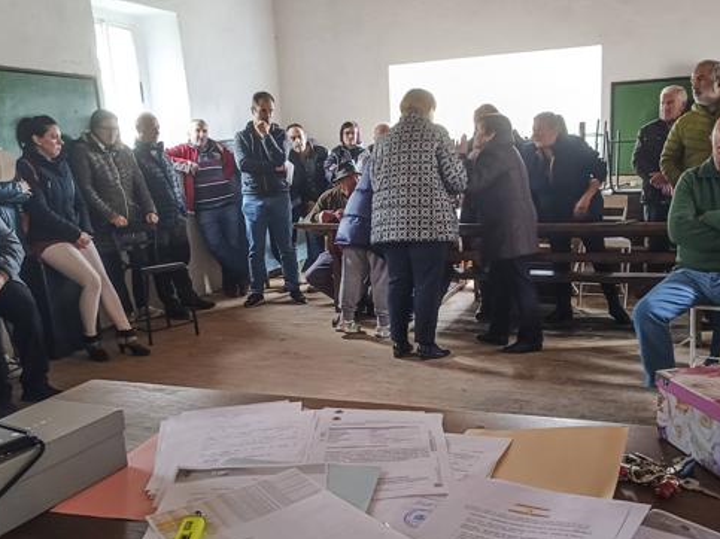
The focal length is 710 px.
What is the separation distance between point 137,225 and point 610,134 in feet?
13.9

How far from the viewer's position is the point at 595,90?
6.52 meters

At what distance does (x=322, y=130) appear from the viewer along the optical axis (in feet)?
24.4

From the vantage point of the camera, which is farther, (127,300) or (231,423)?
(127,300)

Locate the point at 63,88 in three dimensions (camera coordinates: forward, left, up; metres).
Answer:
(4.64, 1.90, 1.16)

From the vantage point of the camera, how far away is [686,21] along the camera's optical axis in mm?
6096

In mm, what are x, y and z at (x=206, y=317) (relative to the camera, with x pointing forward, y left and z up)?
(5189, 1114, -353)

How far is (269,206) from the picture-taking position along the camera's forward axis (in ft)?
18.4

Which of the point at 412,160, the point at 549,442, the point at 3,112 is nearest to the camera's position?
the point at 549,442

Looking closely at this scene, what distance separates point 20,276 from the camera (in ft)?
13.5

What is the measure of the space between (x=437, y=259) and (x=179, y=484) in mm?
2749

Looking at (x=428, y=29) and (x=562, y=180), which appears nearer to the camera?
(x=562, y=180)

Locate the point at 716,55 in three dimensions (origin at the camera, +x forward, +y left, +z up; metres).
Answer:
(6.07, -3.03, 1.82)

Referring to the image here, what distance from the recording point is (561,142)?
441cm

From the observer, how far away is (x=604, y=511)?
0.84 meters

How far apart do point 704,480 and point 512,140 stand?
9.80 feet

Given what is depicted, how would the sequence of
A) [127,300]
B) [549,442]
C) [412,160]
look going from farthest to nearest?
[127,300] → [412,160] → [549,442]

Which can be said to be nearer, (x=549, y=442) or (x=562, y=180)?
(x=549, y=442)

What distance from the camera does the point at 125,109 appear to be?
228 inches

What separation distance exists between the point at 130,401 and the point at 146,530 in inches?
22.2

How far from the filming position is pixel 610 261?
4.09 m

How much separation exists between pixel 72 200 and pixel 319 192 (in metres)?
2.59

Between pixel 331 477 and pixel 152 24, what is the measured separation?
563cm
